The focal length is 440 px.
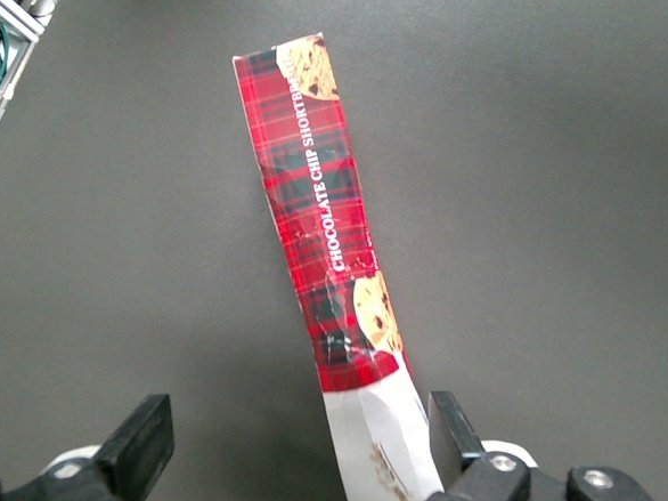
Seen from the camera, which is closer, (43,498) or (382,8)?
(43,498)

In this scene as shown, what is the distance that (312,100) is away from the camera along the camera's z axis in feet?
0.583

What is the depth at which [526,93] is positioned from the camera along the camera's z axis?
0.895 feet

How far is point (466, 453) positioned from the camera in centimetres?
11.0

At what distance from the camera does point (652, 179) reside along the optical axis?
0.863ft

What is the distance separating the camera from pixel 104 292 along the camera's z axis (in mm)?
268

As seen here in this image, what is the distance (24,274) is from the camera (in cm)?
27.1

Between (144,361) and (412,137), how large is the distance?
0.211 metres

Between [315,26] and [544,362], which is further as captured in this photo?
[315,26]

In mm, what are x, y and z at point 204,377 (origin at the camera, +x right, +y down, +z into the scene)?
(-76, 74, 258)

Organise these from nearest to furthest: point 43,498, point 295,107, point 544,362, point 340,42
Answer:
point 43,498, point 295,107, point 544,362, point 340,42

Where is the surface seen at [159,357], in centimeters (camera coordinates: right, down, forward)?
(-10.4, 6.4, 26.1)

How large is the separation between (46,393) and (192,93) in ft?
0.671

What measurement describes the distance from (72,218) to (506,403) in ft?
0.930

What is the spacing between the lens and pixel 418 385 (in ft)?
0.824

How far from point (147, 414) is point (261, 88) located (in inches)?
4.99

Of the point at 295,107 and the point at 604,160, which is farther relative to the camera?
the point at 604,160

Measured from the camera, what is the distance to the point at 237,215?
0.888ft

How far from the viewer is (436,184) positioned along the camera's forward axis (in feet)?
0.876

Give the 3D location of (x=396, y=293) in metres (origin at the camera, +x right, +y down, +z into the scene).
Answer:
(0.036, 0.025, 0.258)

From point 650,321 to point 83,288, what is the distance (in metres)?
0.335

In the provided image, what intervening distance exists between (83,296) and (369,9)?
0.835 ft

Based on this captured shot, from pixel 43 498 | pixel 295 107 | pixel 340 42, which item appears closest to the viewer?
pixel 43 498
